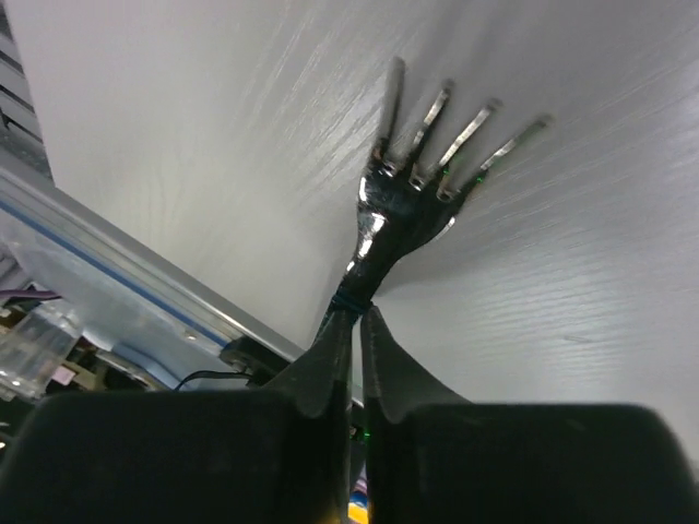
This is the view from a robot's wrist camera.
Q: How far off is the spot at pixel (585, 199) from whoever took this picture? Use a full sentence.
A: The spot at pixel (585, 199) is at a depth of 8.0 centimetres.
Q: Length of the straight line joining the spot at pixel (204, 226) and the spot at pixel (364, 145)? Use a full sentence.
A: The spot at pixel (204, 226) and the spot at pixel (364, 145) are 9.6 centimetres apart.
Q: Give me the range from the camera to the spot at pixel (485, 186). Use a full sentence.
A: The camera is separated from the spot at pixel (485, 186) by 8.8 centimetres.
Q: Say the depth of the spot at pixel (277, 25). Use a full sentence.
A: The z-distance from the camera to the spot at pixel (277, 25) is 7.9 centimetres.
Q: What's the distance between the spot at pixel (299, 213) and the spot at pixel (197, 285)? Use a full sentence.
A: The straight-line distance between the spot at pixel (299, 213) and the spot at pixel (197, 285) is 13.5 centimetres.
Q: I'd like to know which is nearer the camera: the spot at pixel (197, 285) or the spot at pixel (364, 145). Use a full sentence.
A: Between the spot at pixel (197, 285) and the spot at pixel (364, 145), the one more in the foreground is the spot at pixel (364, 145).
Q: What's the distance to the spot at pixel (204, 226) from the camera position? Use a full sentence.
A: In camera coordinates, the spot at pixel (204, 226) has a depth of 16.7 centimetres.
Q: Report the depth value at the spot at pixel (299, 213). Use a full sentence.
A: Relative to the camera, the spot at pixel (299, 213) sits at a depth of 12.9 centimetres.
